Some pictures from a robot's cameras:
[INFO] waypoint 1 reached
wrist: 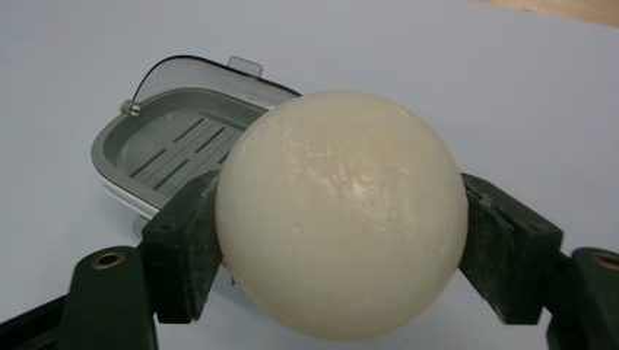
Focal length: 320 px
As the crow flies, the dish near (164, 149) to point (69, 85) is 173 mm.
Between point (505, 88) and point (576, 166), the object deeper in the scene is point (505, 88).
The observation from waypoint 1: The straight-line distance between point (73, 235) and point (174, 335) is 98 mm.
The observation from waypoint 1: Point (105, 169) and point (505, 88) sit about 253 mm from each other.
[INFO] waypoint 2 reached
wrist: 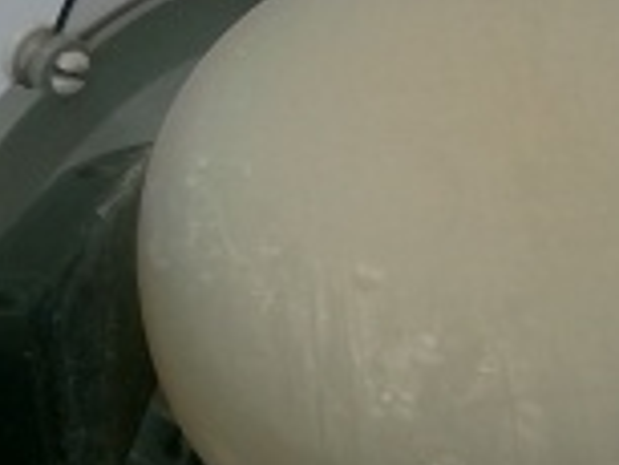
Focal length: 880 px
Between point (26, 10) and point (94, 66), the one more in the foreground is point (94, 66).
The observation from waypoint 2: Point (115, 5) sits 125 mm from the camera.
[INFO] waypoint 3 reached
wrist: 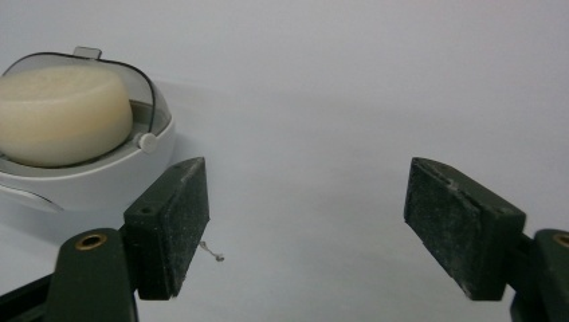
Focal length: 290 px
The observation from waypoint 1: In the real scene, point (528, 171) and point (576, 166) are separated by 27 mm, point to point.
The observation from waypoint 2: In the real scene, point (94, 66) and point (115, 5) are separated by 9 mm, point to point.
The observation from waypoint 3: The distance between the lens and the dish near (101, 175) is 136 mm.
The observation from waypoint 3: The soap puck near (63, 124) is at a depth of 136 mm.
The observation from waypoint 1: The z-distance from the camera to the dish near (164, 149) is 177 mm.
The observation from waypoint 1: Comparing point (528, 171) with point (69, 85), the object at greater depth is point (69, 85).
